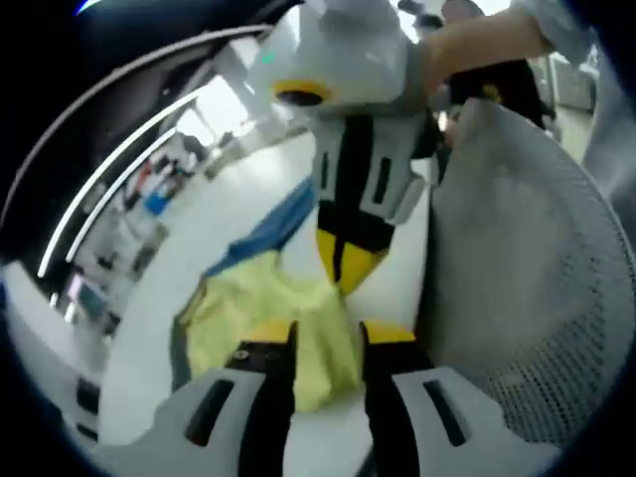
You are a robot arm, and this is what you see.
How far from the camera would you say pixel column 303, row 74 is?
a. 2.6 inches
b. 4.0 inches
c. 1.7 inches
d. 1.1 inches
a. 2.6 inches
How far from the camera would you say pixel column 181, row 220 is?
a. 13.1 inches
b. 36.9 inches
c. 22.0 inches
b. 36.9 inches
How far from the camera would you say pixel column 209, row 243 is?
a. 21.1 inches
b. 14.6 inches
a. 21.1 inches
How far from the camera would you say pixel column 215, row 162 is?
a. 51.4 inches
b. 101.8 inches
b. 101.8 inches
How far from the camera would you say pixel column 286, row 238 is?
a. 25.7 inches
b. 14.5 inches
b. 14.5 inches
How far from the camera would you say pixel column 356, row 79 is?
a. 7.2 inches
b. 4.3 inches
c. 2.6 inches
c. 2.6 inches
